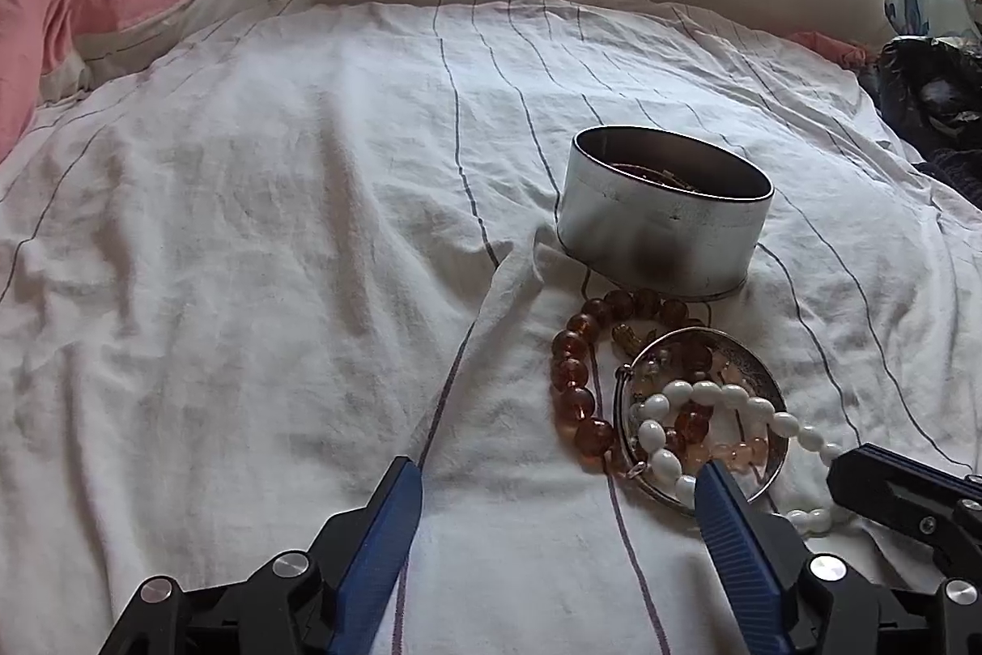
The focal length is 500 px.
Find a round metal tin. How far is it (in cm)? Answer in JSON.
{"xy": [662, 210], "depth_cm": 18.9}
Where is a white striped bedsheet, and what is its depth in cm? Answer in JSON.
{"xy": [233, 265], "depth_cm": 15.1}
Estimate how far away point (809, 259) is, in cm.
25.5
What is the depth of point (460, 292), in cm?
16.6
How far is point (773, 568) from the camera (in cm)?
7.4
